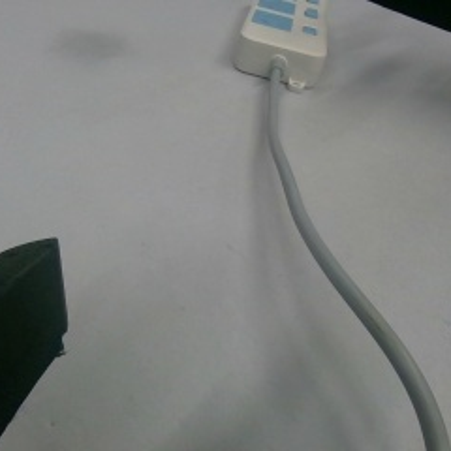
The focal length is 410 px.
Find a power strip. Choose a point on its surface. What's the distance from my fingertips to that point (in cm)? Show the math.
Where the fingertips would meet: at (256, 252), depth ≈ 11.4 cm
Power strip: at (284, 32), depth ≈ 33.3 cm
Ahead = object depth - fingertip depth = 33.3 - 11.4 = 21.9 cm
Right of the fingertips ≈ 4.2 cm
Down from the fingertips ≈ -16.5 cm
Distance = sqrt(ahead^2 + right^2 + down^2) = sqrt(21.9^2 + 4.2^2 + (-16.5)^2) = 27.7 cm
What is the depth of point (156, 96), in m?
0.29
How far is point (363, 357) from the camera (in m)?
0.18
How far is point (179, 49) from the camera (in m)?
0.34
